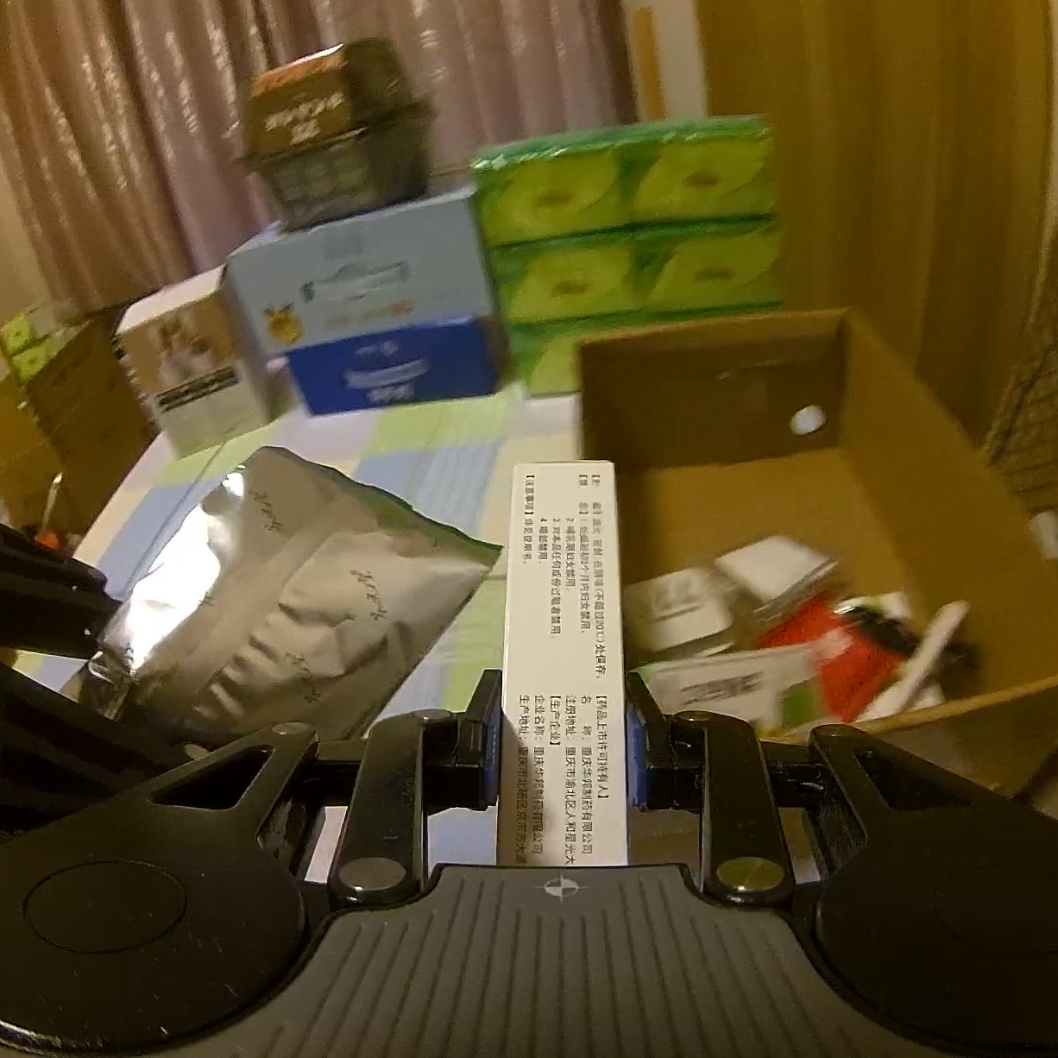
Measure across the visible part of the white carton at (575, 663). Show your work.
True size ≈ 2.4 cm
Edge pixels: (504, 665), (622, 663)
Size in the image = √((622 − 504)² + (665 − 663)²) = 118 px
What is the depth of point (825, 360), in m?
0.439
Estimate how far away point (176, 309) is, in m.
0.569
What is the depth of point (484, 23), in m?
1.105
